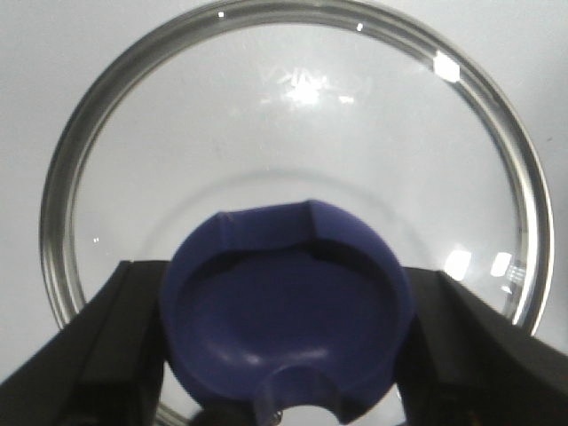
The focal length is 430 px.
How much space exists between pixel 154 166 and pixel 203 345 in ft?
0.510

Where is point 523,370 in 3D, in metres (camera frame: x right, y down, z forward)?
(0.039, 0.029, 0.072)

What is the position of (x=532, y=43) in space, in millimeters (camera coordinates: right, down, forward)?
(125, -75, 222)

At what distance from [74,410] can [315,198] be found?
167mm

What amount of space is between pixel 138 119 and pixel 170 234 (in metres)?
0.062

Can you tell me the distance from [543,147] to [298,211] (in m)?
0.191

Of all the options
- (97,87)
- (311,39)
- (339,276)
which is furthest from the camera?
(311,39)

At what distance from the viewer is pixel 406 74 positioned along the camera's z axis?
224 mm

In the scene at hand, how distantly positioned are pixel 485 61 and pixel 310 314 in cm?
18.8

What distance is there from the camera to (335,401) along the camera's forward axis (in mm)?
87

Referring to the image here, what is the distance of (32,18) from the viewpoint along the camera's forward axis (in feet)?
0.741

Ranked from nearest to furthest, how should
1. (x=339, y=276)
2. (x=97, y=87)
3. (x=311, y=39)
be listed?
(x=339, y=276), (x=97, y=87), (x=311, y=39)

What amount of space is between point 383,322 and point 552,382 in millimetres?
30

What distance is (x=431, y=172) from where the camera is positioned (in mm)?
226

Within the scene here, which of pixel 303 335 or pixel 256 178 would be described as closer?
pixel 303 335

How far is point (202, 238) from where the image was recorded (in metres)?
0.086

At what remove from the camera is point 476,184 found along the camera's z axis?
0.226m

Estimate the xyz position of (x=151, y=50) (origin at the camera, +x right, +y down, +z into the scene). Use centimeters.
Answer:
(-5.4, -5.8, 17.8)

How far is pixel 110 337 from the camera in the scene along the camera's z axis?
0.265ft

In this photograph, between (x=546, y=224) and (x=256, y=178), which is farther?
(x=256, y=178)

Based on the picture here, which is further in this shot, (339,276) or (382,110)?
(382,110)

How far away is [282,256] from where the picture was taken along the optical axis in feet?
0.283

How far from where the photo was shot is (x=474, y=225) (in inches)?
8.95
